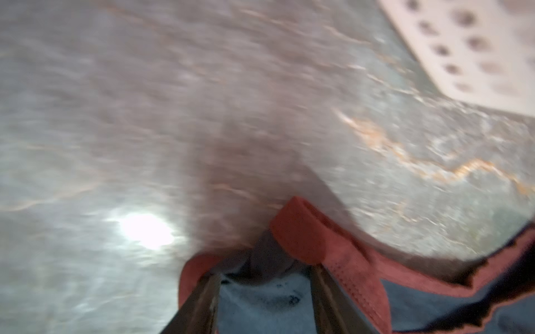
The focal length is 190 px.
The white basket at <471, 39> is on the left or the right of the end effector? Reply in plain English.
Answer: Looks like right.
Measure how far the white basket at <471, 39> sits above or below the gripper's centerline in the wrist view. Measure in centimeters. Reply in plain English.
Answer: Approximately 9.5 cm up.
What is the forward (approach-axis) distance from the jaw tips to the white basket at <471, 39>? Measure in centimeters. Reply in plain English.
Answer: 1.2 cm along the approach axis.
